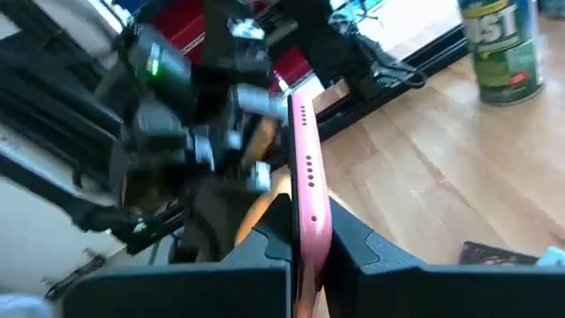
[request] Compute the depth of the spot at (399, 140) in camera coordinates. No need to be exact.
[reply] Maybe 0.44 m.
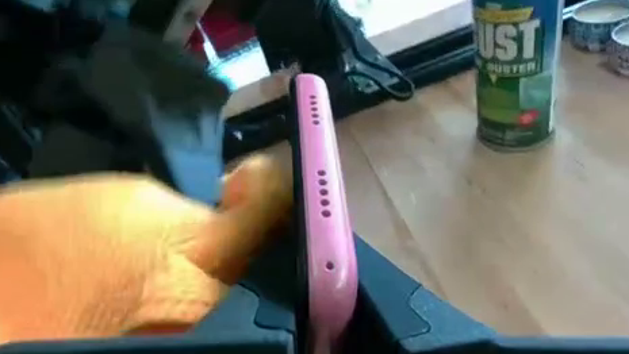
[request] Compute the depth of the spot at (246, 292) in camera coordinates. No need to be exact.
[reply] Maybe 0.07 m.
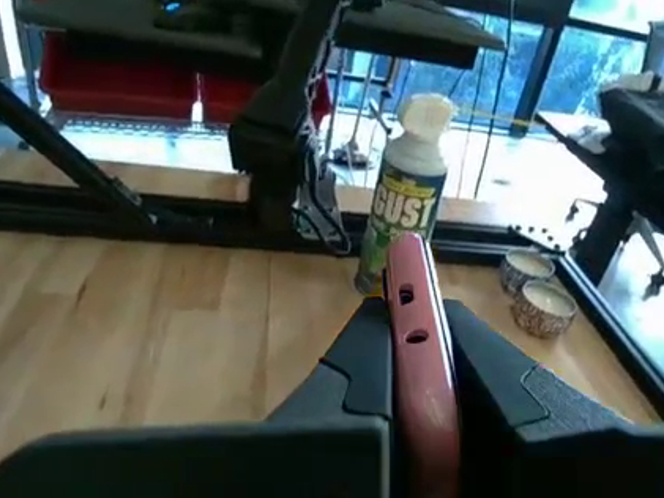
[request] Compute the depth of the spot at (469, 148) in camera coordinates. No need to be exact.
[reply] Maybe 3.36 m.
